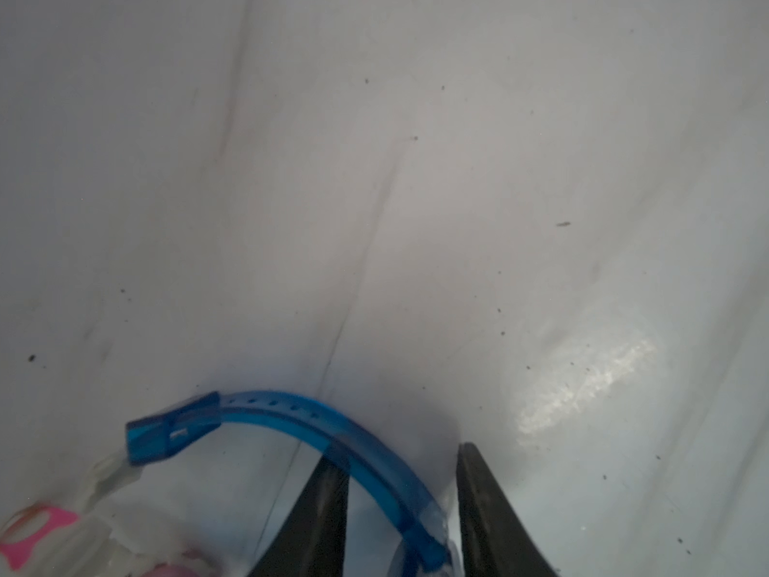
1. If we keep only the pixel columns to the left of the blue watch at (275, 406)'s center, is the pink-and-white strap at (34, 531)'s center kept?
Yes
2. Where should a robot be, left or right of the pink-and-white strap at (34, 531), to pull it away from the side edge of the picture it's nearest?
Right
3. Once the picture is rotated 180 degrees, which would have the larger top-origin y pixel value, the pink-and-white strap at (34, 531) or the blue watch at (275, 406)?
The blue watch
